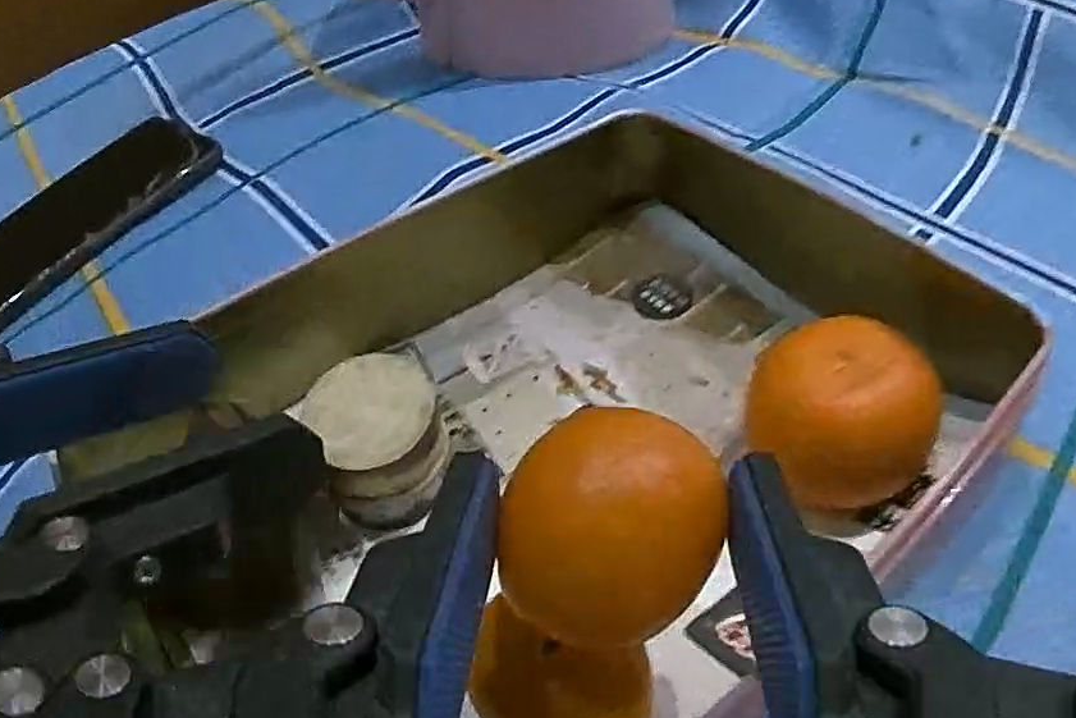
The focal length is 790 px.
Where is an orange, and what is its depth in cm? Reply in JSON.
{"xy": [614, 508], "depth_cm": 10.8}
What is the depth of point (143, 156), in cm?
32.5
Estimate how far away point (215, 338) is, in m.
0.182
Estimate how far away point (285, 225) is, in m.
0.282
